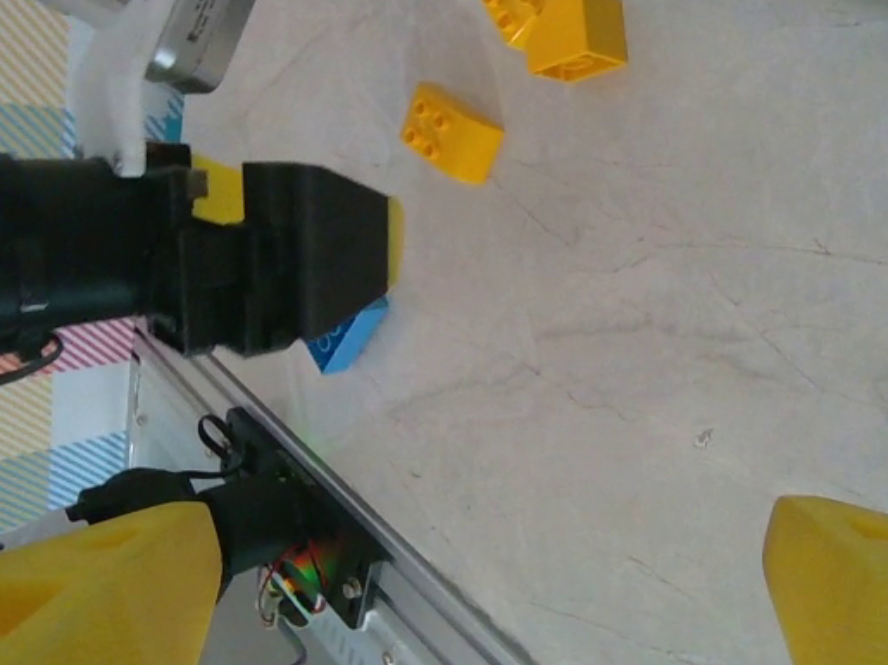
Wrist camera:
Prompt: From the jaws, how far left or right is the yellow brick located at (445, 131)? Give it in meters. Roughly is fine. Answer in a sentence.
Response: In the left-right direction, the yellow brick located at (445, 131) is displaced from the claw by 0.02 meters left.

Prompt: How far does the arm still need to advance before the fingertips are even with the yellow brick located at (445, 131)? Give it in meters. Roughly is fine. Answer in a sentence.
Response: Ignoring sideways offset, the yellow brick located at (445, 131) is ahead of the fingertips along the tool axis by 0.28 meters.

